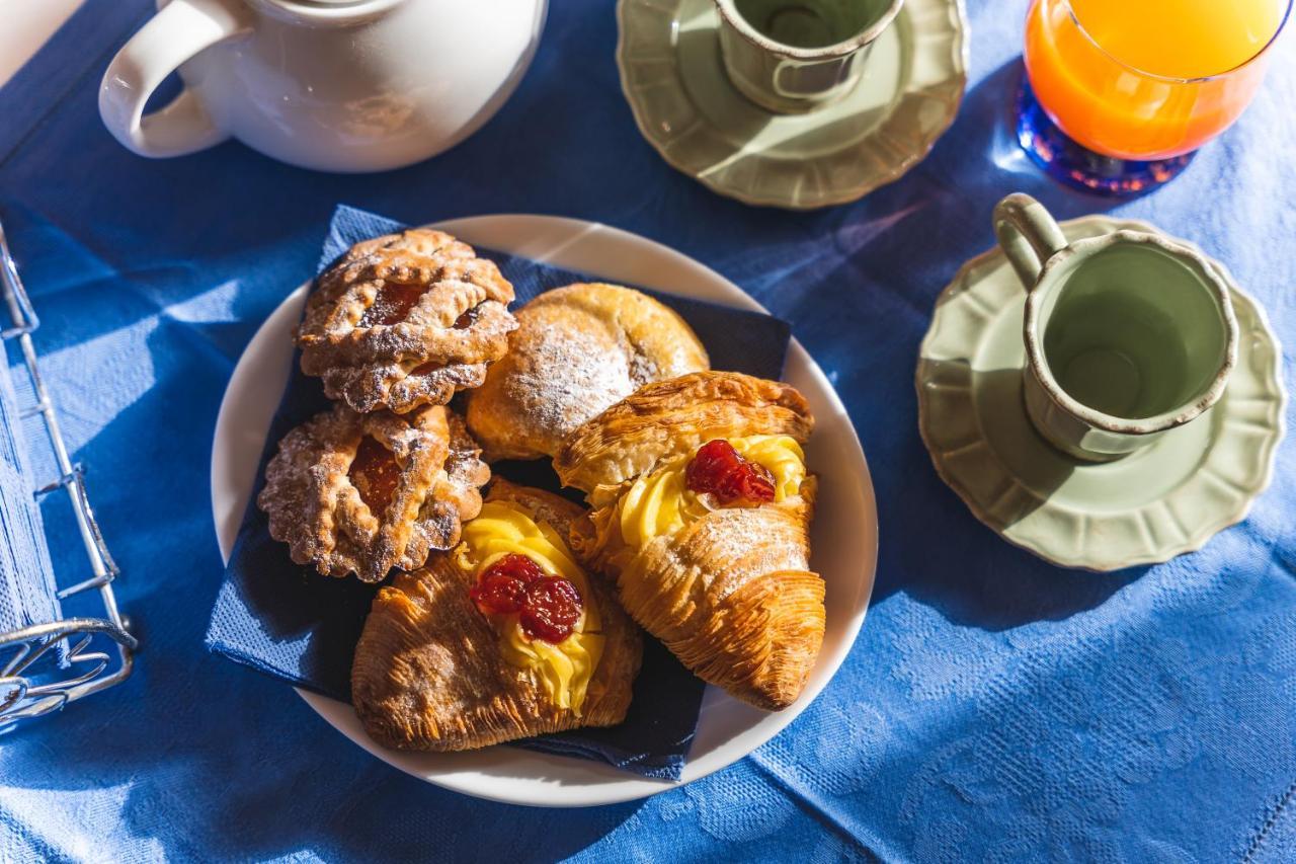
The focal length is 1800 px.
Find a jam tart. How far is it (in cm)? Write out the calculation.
Position in the image: (374, 489)
Opposite edges: (264, 509), (485, 466)
Span in the image = √((485 − 264)² + (509 − 466)²) = 225 px
Real span ≈ 7.7 cm
Depth = focal length × real span ÷ span in the image = 1800 × 7.7 ÷ 225 = 61.6 cm
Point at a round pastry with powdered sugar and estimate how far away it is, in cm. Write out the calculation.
Position in the image: (577, 366)
Opposite edges: (471, 425), (672, 312)
Span in the image = √((672 − 471)² + (425 − 312)²) = 231 px
Real span ≈ 8.1 cm
Depth = focal length × real span ÷ span in the image = 1800 × 8.1 ÷ 231 = 63.1 cm
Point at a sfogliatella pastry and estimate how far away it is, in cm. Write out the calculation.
Position in the image: (708, 526)
Opposite edges: (653, 386), (778, 707)
Span in the image = √((778 − 653)² + (707 − 386)²) = 344 px
Real span ≈ 11.5 cm
Depth = focal length × real span ÷ span in the image = 1800 × 11.5 ÷ 344 = 60.2 cm
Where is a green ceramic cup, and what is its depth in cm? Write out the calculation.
Position in the image: (1116, 332)
Opposite edges: (1015, 194), (1181, 423)
Span in the image = √((1181 − 1015)² + (423 − 194)²) = 283 px
Real span ≈ 9.7 cm
Depth = focal length × real span ÷ span in the image = 1800 × 9.7 ÷ 283 = 61.7 cm
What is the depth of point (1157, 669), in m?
0.660
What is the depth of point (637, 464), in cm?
60.4
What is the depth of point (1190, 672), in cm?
65.9
